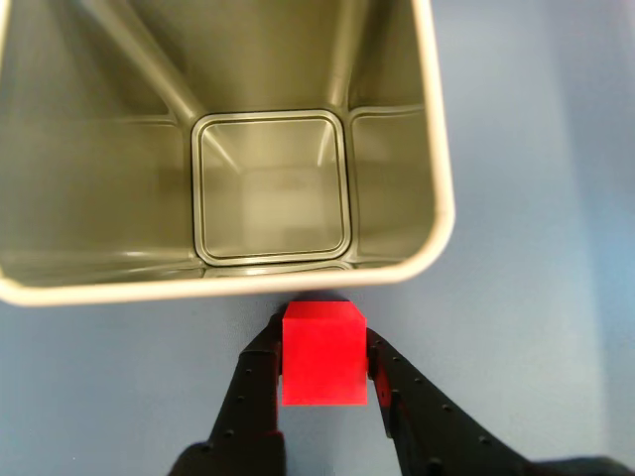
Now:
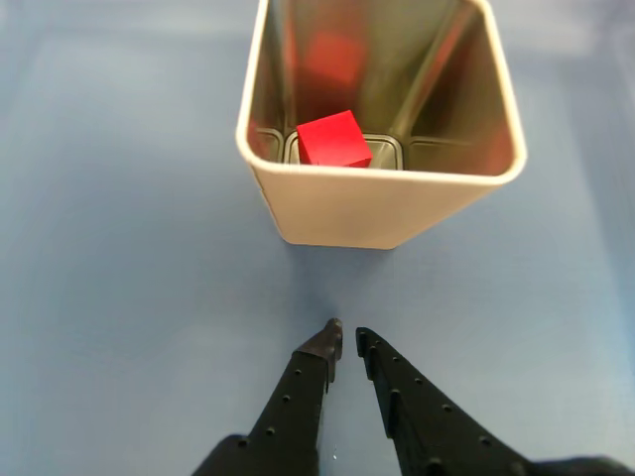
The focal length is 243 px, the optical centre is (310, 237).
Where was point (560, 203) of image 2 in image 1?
[538, 173]
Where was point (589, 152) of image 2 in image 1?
[576, 105]
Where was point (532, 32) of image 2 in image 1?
out of view
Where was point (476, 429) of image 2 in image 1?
on the gripper
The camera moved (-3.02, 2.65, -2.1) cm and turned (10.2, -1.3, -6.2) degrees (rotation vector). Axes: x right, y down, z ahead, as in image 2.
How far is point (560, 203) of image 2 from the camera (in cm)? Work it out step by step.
In image 1: (538, 173)
Lens distortion: small
Corrected for the turn = (538, 173) rotated by (-10.2, 1.3, 6.2) degrees = (547, 242)
Shift in y = 242 - 203 = 39 px
Pixels from centre = 242 - 237 = 5 px
Depth = (focal length * move down - pixels from centre * move ahead) / shift = (243 * 2.65 - 5 * (-2.1)) / 39 = (643.95 - (-10.5)) / 39 = 654.45 / 39 = 16.8 cm
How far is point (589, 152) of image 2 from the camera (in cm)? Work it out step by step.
In image 1: (576, 105)
Lens distortion: too large to triangulate
Depth ~ 17.8 cm
